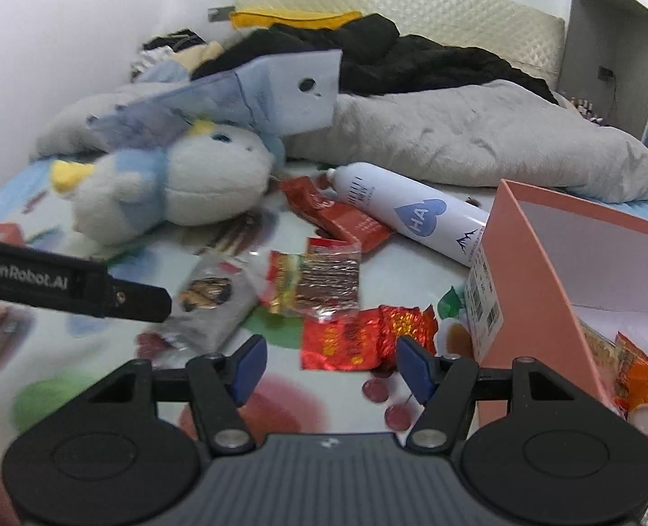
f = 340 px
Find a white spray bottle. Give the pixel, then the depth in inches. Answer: (x=412, y=211), 13 inches
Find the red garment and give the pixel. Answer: Not in the image
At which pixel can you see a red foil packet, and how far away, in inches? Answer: (x=363, y=338), 10 inches
